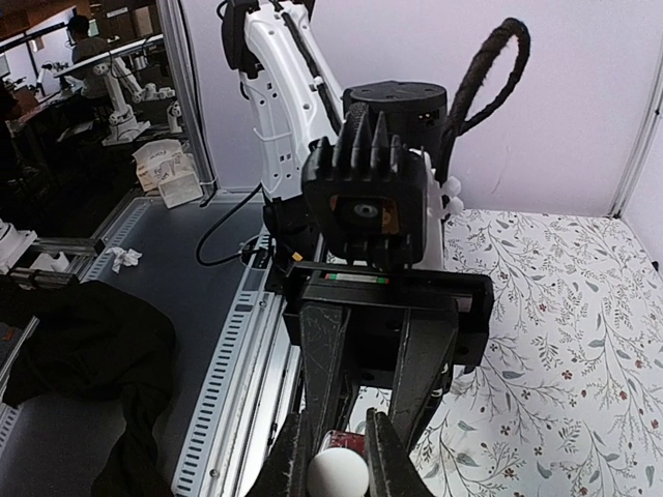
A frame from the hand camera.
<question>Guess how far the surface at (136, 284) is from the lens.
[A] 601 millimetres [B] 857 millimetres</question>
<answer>A</answer>
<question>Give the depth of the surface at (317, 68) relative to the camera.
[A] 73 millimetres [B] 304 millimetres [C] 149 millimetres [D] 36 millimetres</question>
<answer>B</answer>
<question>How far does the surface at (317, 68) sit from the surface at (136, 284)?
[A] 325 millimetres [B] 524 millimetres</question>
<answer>B</answer>
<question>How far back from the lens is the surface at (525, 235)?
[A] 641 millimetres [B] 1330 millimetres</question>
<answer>A</answer>
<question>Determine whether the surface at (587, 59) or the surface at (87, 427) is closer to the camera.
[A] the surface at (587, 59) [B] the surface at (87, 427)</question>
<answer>B</answer>
